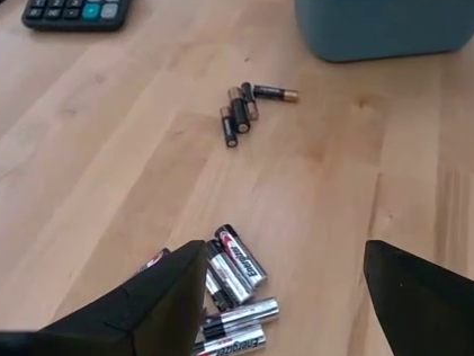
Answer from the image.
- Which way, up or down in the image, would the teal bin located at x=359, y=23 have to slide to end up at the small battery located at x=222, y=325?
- down
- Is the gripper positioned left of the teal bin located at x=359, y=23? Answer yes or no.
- yes
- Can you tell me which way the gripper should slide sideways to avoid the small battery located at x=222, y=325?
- right
